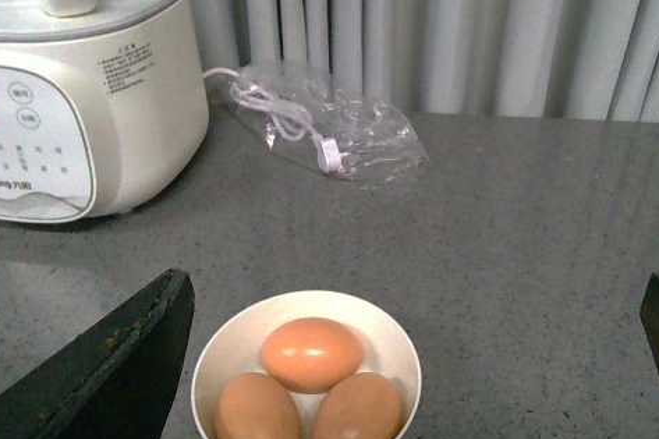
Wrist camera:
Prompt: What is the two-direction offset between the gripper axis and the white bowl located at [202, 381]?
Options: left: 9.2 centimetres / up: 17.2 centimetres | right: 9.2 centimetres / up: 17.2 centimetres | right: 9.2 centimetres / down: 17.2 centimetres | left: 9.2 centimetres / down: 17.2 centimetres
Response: left: 9.2 centimetres / down: 17.2 centimetres

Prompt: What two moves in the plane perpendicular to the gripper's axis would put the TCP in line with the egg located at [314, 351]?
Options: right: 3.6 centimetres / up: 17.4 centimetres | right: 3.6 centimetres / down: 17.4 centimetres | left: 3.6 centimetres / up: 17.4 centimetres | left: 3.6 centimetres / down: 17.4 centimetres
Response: left: 3.6 centimetres / down: 17.4 centimetres

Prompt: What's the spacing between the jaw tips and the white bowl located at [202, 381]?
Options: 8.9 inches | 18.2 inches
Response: 8.9 inches

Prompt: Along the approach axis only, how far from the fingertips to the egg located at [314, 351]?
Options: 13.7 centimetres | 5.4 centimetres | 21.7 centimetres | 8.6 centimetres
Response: 13.7 centimetres

